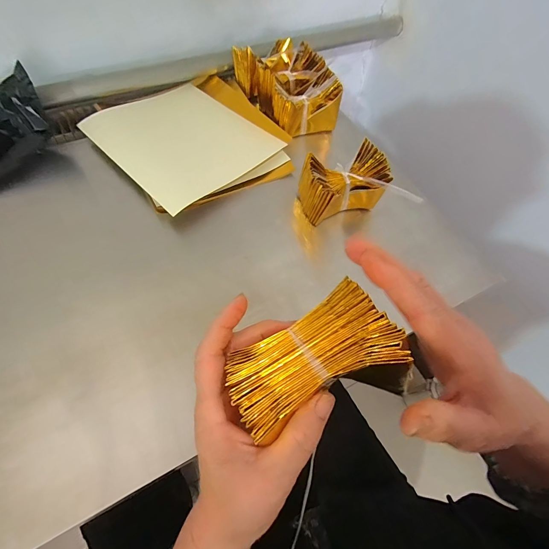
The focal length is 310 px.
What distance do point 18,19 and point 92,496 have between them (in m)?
0.620

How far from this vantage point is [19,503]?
26.7cm

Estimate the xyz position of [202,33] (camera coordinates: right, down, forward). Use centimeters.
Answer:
(-12.9, -43.2, 56.0)

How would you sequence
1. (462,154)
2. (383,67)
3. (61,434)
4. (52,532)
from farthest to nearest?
1. (383,67)
2. (462,154)
3. (61,434)
4. (52,532)

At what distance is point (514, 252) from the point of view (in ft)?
2.110

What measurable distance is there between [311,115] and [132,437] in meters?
0.501

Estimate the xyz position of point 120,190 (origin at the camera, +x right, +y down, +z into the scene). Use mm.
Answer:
(-233, -127, 471)

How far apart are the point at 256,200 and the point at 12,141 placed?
382 millimetres

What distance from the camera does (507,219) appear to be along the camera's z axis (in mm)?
620

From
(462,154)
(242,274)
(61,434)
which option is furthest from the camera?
(462,154)

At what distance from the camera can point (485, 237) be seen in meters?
0.685

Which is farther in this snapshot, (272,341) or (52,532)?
(52,532)

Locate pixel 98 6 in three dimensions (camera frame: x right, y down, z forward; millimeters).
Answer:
(-277, -423, 493)

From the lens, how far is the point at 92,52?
51.9 cm

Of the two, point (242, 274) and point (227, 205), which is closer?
point (242, 274)

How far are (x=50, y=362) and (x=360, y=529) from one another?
410 mm

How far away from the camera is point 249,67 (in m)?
0.520

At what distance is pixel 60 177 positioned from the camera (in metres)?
0.488

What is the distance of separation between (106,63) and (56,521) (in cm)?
63.9

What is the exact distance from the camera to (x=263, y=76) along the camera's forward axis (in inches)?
19.34

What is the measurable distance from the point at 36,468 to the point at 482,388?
362 mm

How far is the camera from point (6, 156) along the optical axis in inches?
18.35

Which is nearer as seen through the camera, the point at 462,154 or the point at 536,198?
the point at 536,198
